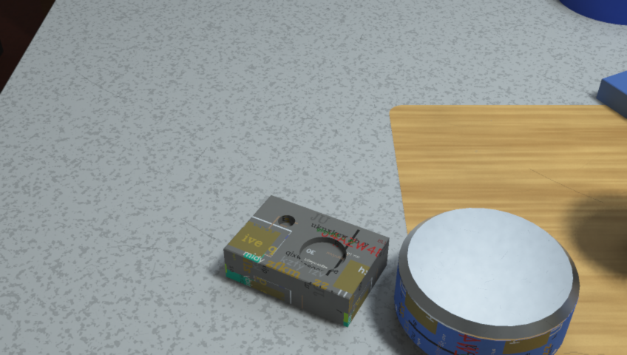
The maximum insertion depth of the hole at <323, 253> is 0.4 centimeters.
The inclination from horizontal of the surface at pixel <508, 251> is 0°.
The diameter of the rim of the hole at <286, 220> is 0.9 centimeters.
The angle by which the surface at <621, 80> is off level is 0°.
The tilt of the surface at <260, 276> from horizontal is 90°.
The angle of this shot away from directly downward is 51°.
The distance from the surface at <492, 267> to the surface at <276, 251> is 10.7 centimeters.
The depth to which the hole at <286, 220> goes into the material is 0.5 centimeters.
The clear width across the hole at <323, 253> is 2.4 centimeters.
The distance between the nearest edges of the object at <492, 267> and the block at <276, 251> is 1.1 centimeters.
